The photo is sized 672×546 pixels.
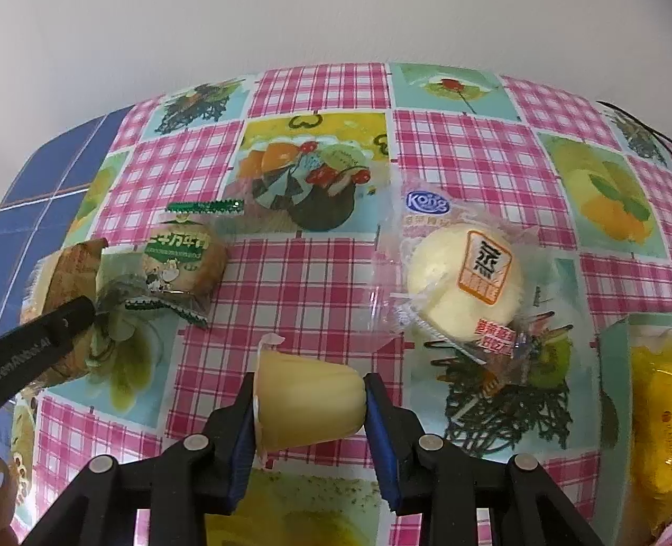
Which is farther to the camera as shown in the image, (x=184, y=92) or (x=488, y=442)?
(x=184, y=92)

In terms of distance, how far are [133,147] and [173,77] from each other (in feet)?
0.358

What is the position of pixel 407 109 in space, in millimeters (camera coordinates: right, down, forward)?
(60, -133, 237)

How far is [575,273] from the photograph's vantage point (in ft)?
0.543

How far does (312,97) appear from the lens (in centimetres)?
25.4

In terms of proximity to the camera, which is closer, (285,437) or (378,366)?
(285,437)

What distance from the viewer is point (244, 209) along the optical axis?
204 millimetres

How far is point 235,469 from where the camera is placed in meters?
0.062

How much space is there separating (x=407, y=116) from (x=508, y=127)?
0.087 meters

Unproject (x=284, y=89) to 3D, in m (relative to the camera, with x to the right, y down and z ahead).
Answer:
(-0.044, -0.172, 0.265)

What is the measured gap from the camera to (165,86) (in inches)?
12.05

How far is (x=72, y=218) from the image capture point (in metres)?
0.235

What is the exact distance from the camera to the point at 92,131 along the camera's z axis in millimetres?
317

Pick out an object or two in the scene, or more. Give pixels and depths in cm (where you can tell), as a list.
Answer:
- snack box (611, 399)
- green cow-print cake packet (181, 267): 16.8 cm
- steamed bun bag (461, 277): 11.9 cm
- desk (314, 287): 17.7 cm
- yellow jelly cup (308, 407): 9.1 cm

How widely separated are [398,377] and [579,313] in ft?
0.394

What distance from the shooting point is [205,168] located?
0.753ft

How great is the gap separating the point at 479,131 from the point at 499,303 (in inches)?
6.32

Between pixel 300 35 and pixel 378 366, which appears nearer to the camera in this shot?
pixel 378 366
